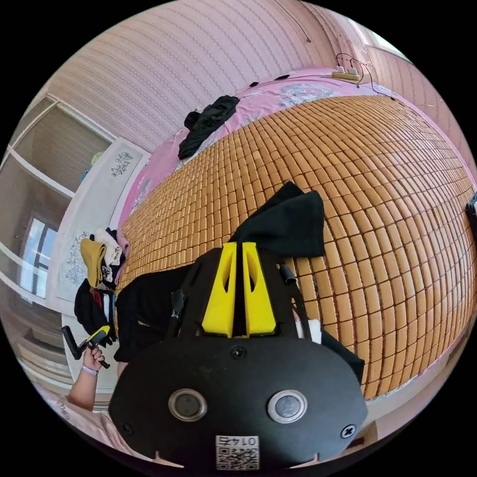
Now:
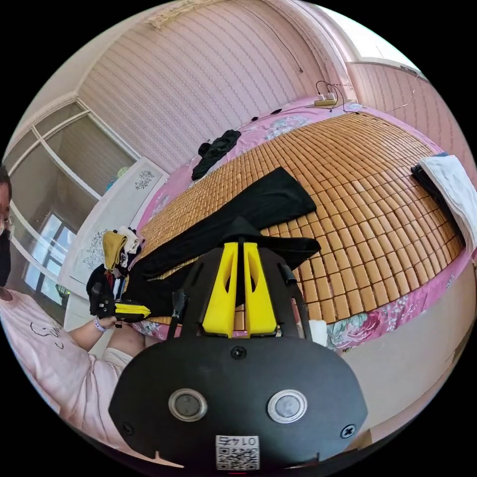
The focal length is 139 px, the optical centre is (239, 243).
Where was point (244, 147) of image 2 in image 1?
[250, 115]
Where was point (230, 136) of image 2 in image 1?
[226, 102]
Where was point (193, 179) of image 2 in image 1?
[181, 157]
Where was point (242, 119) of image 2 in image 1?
[237, 85]
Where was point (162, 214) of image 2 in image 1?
[144, 207]
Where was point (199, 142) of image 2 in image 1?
[184, 113]
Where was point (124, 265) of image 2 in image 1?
[110, 279]
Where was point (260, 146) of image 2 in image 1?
[276, 115]
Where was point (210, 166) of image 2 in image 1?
[203, 139]
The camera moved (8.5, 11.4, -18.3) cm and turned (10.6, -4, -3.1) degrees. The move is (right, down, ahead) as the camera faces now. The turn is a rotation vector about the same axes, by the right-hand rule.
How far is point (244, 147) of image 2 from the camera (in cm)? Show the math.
In image 1: (250, 115)
Lens distortion: too large to triangulate
Depth by eye ≈ 74.0 cm
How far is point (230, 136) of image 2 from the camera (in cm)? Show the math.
In image 1: (226, 102)
Lens distortion: too large to triangulate
Depth by eye ≈ 95.1 cm
